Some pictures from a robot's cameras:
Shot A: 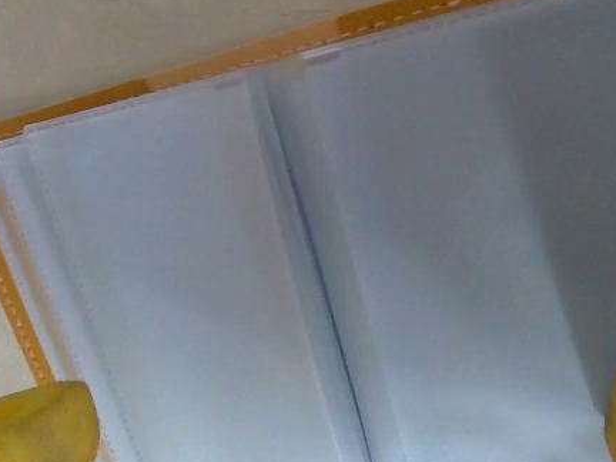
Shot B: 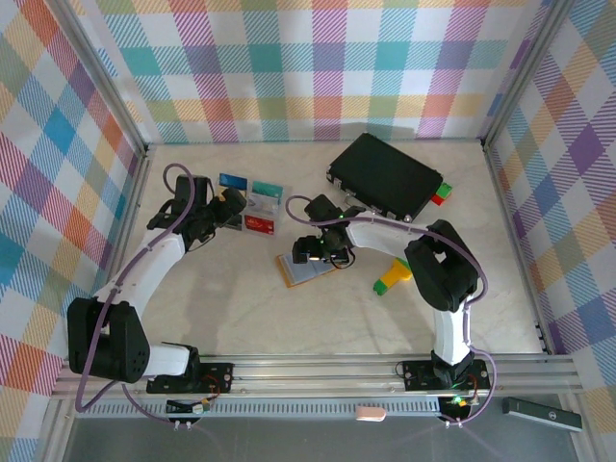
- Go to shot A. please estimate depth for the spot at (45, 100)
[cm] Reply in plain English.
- I'd estimate 13 centimeters.
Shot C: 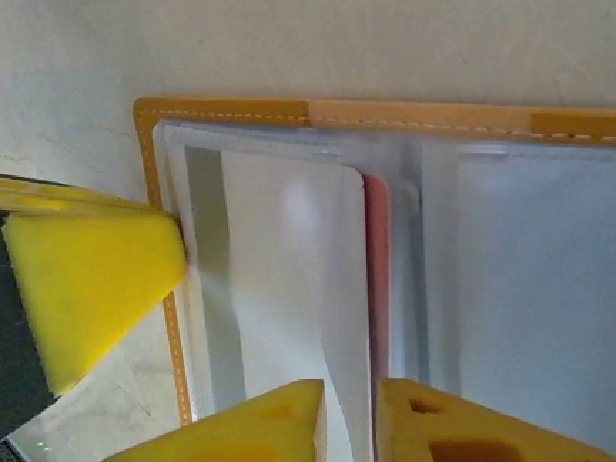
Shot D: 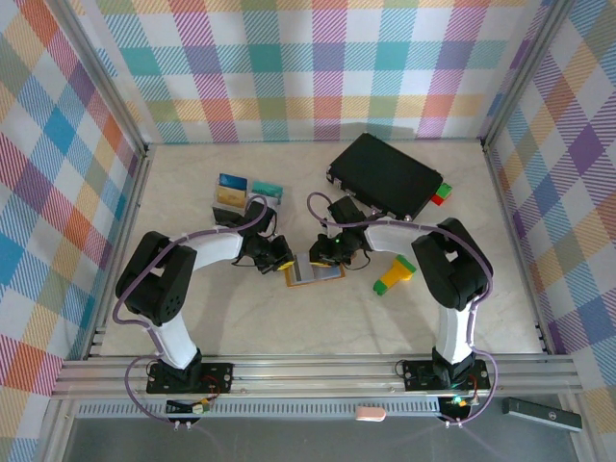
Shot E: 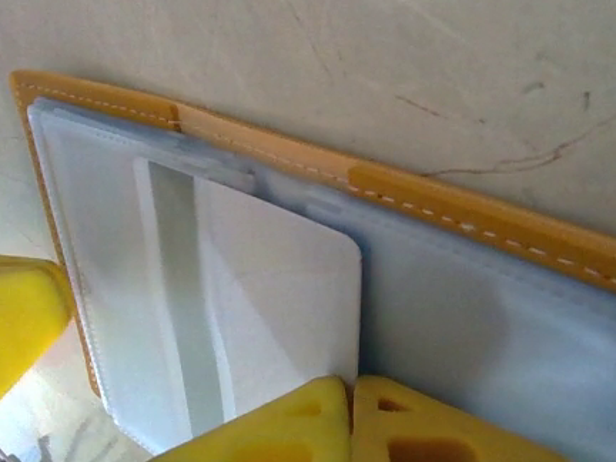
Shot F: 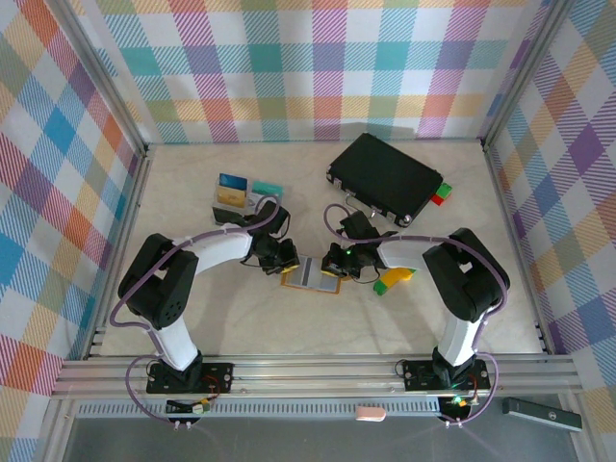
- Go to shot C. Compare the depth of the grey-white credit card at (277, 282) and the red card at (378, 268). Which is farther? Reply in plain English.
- Farther: the grey-white credit card
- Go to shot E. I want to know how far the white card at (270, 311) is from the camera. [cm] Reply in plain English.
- It's about 10 centimeters away.
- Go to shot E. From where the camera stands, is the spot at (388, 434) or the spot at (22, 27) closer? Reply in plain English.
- Going with the spot at (388, 434).
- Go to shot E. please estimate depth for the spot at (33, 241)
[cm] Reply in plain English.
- About 20 centimeters.
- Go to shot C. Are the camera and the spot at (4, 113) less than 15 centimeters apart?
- no
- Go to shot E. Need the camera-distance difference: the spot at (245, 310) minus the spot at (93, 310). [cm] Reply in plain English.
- Approximately -5 centimeters.
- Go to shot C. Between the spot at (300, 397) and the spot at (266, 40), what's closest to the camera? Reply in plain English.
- Looks like the spot at (300, 397).
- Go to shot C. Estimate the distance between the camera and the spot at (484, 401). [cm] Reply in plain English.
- Around 10 centimeters.
